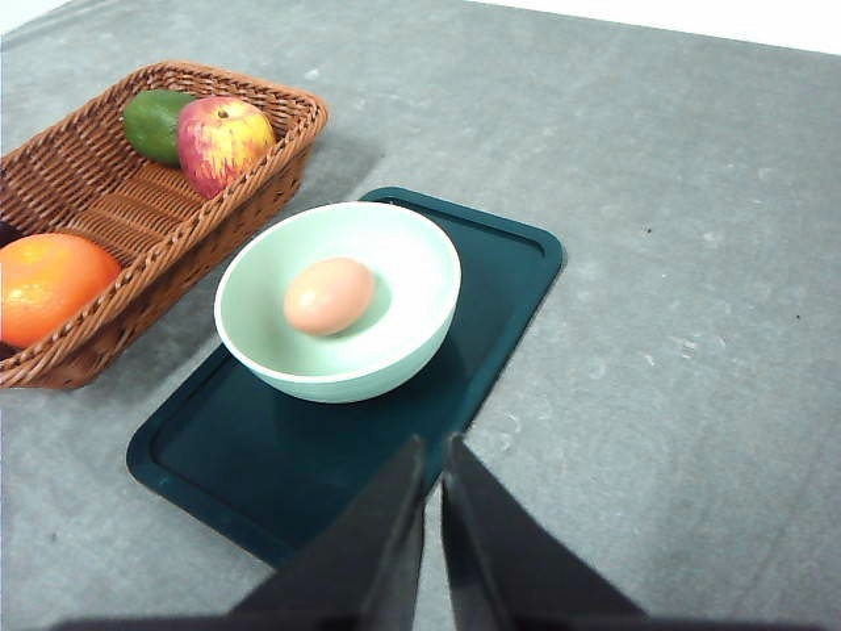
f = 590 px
The straight-line distance between the wicker basket at (76, 180) and the egg at (329, 296) is 10.4 inches.
Looking at the bowl at (270, 259) and the wicker basket, the camera sits closer to the bowl.
The span of the egg from edge to edge is 2.1 inches.
